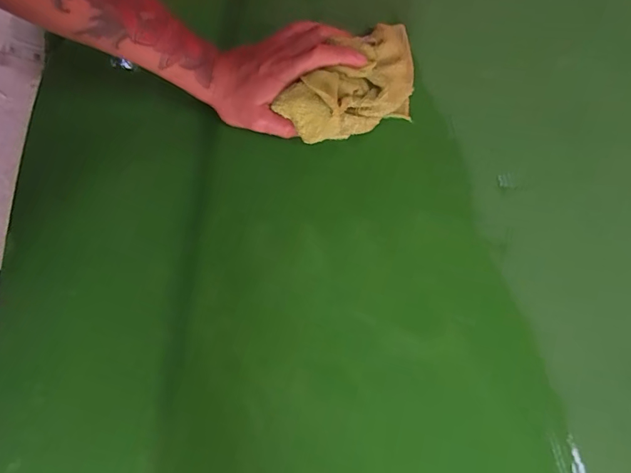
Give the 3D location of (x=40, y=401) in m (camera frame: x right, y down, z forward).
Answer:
(-0.252, 0.152, 0.403)

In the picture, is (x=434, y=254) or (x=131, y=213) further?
(x=131, y=213)

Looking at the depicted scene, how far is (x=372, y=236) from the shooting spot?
403 millimetres

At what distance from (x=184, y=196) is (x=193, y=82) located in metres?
0.12

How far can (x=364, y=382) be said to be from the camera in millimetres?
370

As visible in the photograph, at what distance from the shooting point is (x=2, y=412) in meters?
0.41

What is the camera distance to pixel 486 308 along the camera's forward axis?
370 mm

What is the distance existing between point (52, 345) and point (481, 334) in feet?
1.29

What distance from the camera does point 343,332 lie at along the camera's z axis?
0.38 m

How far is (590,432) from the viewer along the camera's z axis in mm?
348

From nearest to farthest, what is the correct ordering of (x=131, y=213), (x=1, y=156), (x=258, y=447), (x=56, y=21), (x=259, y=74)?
1. (x=56, y=21)
2. (x=258, y=447)
3. (x=259, y=74)
4. (x=131, y=213)
5. (x=1, y=156)

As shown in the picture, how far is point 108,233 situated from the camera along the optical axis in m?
0.47

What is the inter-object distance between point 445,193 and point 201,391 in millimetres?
284

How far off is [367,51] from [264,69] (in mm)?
99

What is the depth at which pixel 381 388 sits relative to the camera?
366mm

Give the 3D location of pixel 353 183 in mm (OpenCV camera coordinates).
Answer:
(37, -51, 417)

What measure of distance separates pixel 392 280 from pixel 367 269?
24mm

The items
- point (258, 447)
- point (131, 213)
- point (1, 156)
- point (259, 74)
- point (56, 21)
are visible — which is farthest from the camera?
point (1, 156)

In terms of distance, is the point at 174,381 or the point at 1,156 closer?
the point at 174,381

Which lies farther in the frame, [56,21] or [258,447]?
[258,447]

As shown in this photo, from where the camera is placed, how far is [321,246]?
0.41 metres

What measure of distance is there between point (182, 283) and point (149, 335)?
57 mm

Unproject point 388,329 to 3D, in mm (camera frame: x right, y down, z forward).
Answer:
(64, 81, 379)
